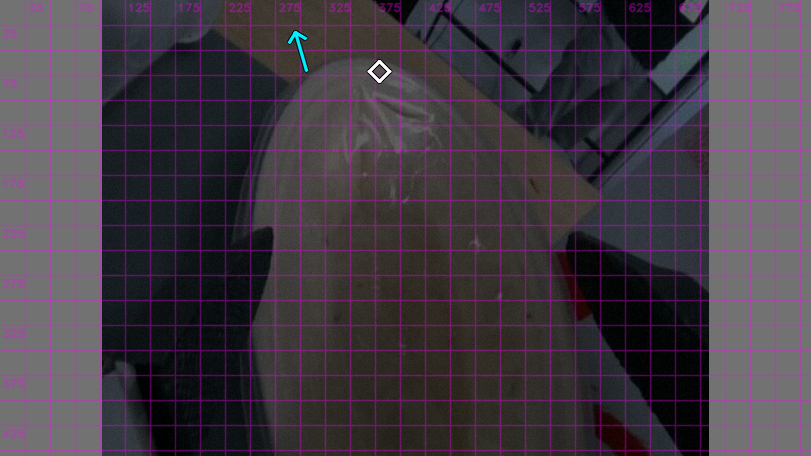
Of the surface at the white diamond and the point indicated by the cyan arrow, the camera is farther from the point indicated by the cyan arrow.
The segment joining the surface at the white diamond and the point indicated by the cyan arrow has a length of 0.165 m.
